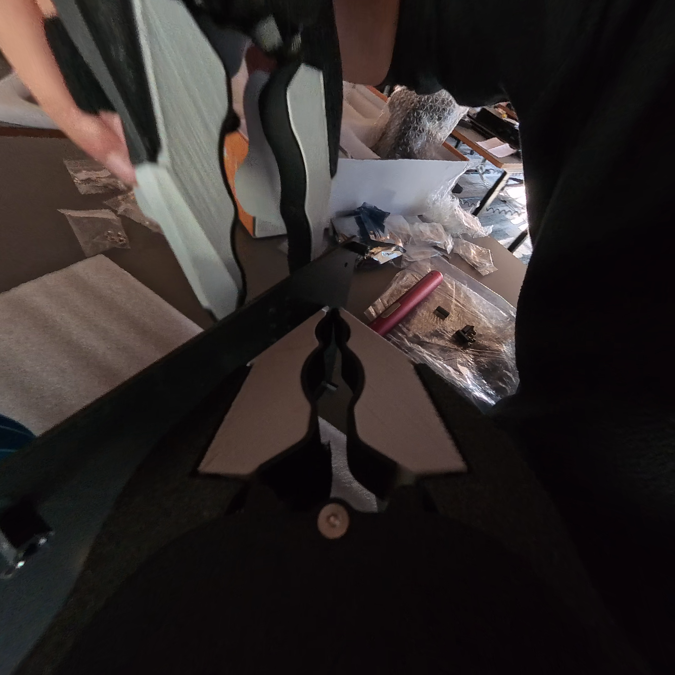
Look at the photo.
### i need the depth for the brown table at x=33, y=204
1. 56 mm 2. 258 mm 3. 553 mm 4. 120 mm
2

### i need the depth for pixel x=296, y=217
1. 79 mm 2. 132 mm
2

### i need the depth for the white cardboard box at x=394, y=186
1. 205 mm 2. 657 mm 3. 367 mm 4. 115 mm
3

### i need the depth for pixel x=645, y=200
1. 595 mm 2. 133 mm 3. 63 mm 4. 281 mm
2

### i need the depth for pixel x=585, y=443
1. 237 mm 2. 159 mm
2

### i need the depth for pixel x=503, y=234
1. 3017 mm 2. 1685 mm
1

